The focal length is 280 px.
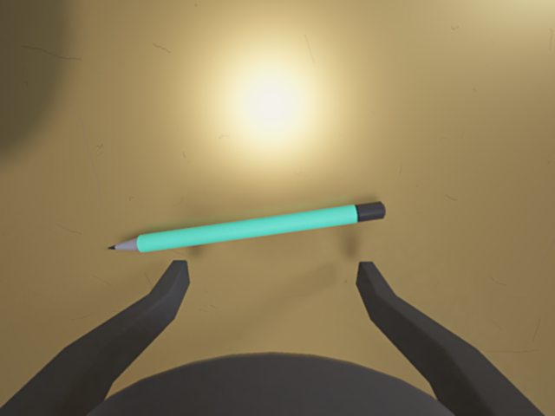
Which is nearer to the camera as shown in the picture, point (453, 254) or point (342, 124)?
point (342, 124)

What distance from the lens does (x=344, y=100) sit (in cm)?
10.3

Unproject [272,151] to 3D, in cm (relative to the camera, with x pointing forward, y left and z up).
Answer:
(11.0, 0.2, 2.2)

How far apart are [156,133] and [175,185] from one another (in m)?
0.021

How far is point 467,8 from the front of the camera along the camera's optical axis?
0.092m

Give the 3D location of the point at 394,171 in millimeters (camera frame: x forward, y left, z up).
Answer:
(114, -47, 15)

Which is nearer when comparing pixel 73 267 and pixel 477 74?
pixel 477 74

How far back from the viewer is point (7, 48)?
0.096 metres

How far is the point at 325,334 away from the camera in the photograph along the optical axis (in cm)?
14.9

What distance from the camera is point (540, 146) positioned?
110mm

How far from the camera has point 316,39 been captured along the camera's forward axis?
9.5cm

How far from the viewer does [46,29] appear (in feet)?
0.308

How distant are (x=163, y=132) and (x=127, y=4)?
0.041 metres

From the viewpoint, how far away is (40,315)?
5.64 inches

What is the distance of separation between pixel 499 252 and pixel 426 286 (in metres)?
0.036

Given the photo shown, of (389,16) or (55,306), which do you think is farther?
(55,306)

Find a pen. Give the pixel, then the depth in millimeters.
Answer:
(255, 227), 116 millimeters

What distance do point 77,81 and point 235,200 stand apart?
0.071 m
